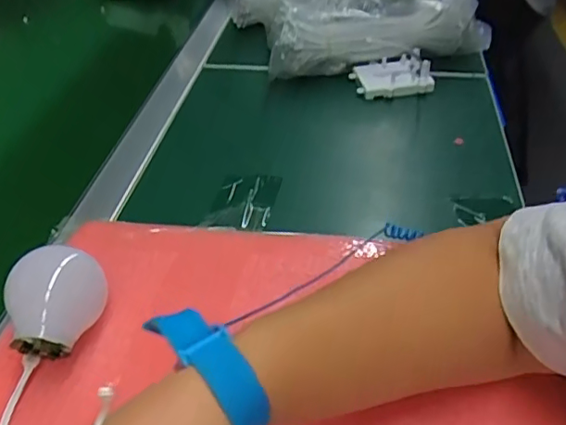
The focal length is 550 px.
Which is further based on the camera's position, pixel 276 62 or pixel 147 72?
pixel 147 72

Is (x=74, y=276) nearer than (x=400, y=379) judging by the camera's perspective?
No

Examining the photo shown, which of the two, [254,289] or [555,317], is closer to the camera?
[555,317]

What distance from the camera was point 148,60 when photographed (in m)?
1.047

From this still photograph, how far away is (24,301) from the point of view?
0.345 metres

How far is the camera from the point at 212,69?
2.358 ft

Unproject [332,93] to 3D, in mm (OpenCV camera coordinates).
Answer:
(58, -141, 654)

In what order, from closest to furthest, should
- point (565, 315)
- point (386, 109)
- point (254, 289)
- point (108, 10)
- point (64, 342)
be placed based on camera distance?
1. point (565, 315)
2. point (64, 342)
3. point (254, 289)
4. point (386, 109)
5. point (108, 10)

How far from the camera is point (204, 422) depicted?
8.43 inches

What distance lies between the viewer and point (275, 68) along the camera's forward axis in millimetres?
658

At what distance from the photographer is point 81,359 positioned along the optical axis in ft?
1.192

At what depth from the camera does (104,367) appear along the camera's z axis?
36.1cm

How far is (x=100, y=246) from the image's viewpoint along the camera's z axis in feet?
1.452

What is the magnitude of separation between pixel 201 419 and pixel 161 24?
901mm

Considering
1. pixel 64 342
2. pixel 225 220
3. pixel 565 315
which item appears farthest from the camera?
pixel 225 220

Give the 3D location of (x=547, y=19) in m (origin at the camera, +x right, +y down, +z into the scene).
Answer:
(0.565, -0.411, 1.166)

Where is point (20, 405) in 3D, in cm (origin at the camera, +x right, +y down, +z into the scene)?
(-15.6, 11.5, 33.5)

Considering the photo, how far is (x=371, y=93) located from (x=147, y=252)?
320mm

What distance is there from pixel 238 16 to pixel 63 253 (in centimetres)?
56.6

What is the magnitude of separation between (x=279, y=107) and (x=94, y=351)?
0.439 m

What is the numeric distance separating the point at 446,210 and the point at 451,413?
20.8 centimetres

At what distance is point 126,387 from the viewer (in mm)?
349

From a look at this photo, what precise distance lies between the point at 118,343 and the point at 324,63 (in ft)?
1.351
